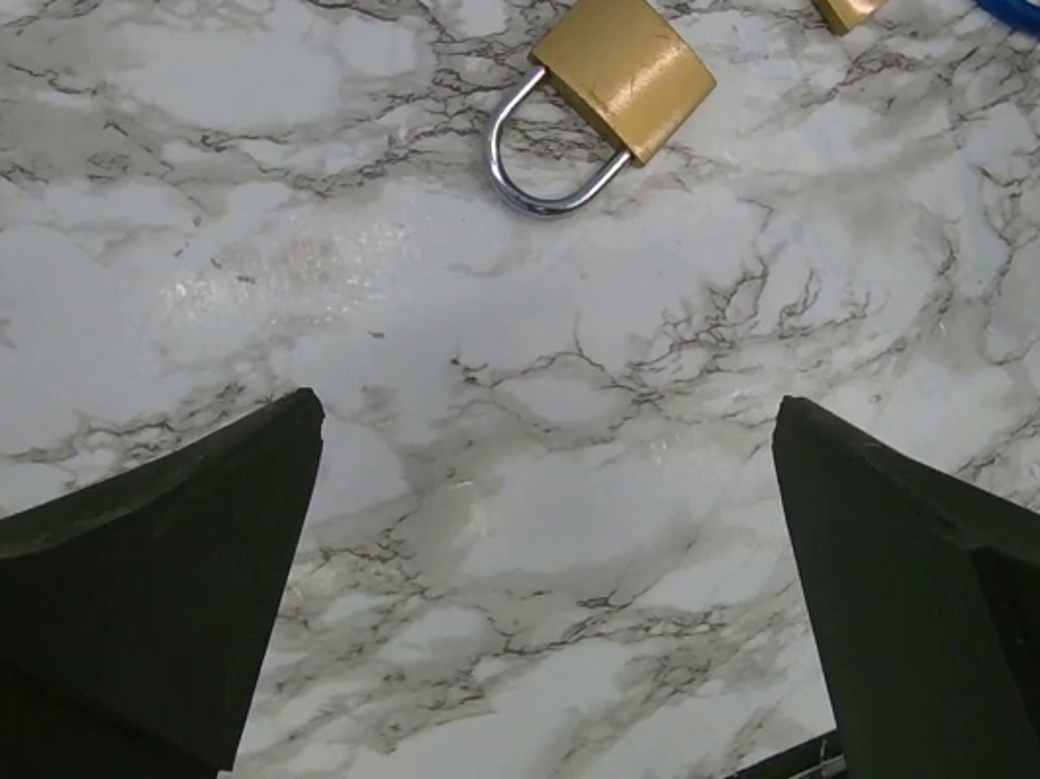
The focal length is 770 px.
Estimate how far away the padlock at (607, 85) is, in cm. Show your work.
Real size ≈ 9.9 cm
Opposite edges: (501, 192), (668, 25)
Apparent size = √((668 - 501)² + (192 - 25)²) = 236 px
Distance from the camera = focal length · real size / apparent size = 770 · 9.9 / 236 = 32.3 cm
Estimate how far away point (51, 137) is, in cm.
28.0
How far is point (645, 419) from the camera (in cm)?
34.0
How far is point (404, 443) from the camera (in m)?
0.31
